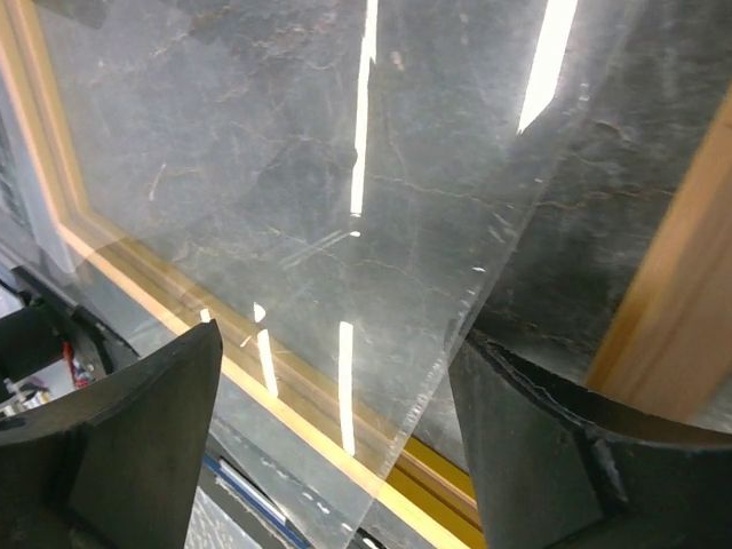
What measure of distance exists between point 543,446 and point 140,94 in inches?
8.36

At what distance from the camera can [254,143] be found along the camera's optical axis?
17.7cm

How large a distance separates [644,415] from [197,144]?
0.182 metres

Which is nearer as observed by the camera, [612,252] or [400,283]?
[612,252]

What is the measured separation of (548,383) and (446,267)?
56 millimetres

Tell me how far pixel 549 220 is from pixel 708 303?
0.036 m

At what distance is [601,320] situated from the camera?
0.123m

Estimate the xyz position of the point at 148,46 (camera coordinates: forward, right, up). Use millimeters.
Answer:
(193, -88, 92)

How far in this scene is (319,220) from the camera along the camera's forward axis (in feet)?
0.564

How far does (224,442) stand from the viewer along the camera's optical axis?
32.5 cm

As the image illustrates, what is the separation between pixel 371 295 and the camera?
172mm

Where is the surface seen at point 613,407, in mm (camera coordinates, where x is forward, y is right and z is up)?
(85, 41, -22)

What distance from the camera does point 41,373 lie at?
18.66 inches

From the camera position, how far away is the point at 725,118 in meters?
0.087

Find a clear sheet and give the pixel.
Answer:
(313, 160)

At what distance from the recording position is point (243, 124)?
17.6 centimetres

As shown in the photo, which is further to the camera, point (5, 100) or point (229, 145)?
point (5, 100)

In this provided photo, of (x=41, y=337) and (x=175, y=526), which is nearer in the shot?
(x=175, y=526)
